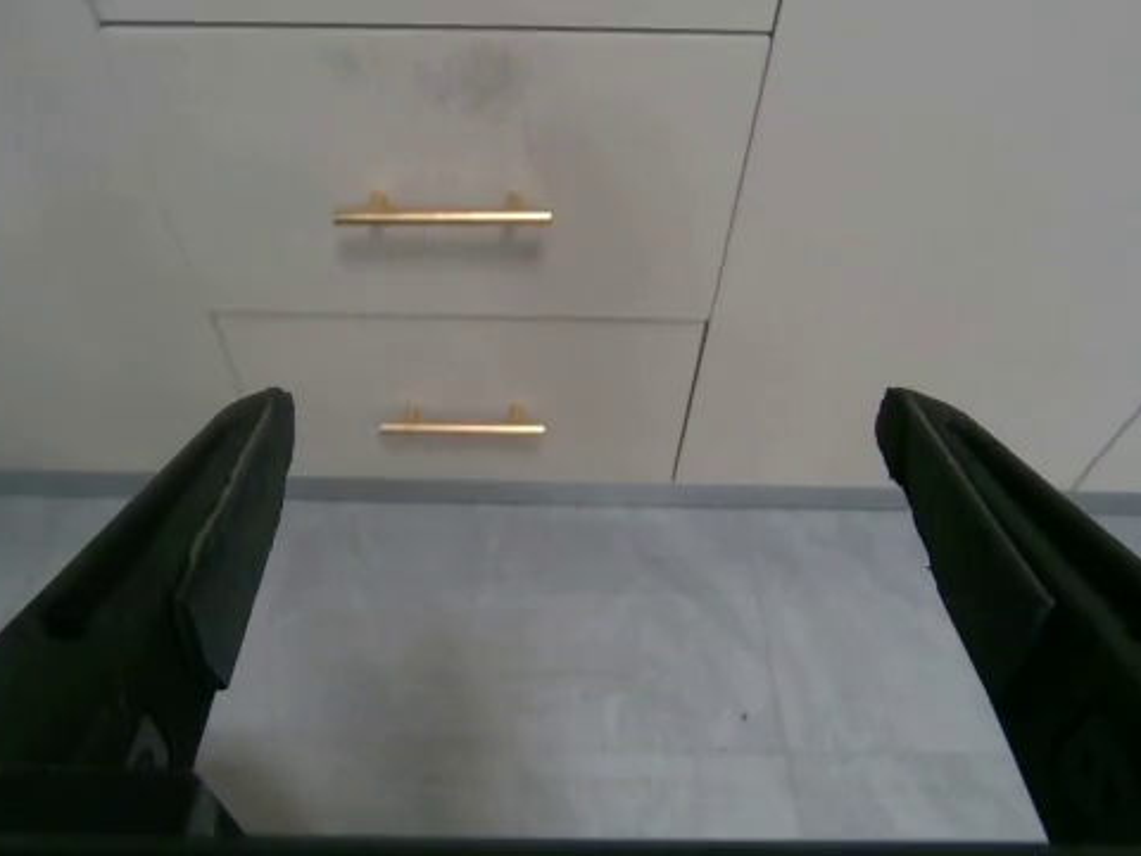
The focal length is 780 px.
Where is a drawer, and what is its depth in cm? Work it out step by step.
Location: (295, 120)
Edges: (155, 167), (737, 178)
Size in the image = sqrt((737 - 155)^2 + (178 - 167)^2) = 582 px
True size: about 40.1 cm
Distance = focal length * true size / size in the image = 780 * 40.1 / 582 = 53.7 cm
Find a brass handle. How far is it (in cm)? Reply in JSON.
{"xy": [381, 212], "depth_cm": 55.5}
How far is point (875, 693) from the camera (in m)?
0.675
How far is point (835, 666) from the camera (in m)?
0.692
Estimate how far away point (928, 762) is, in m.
0.638
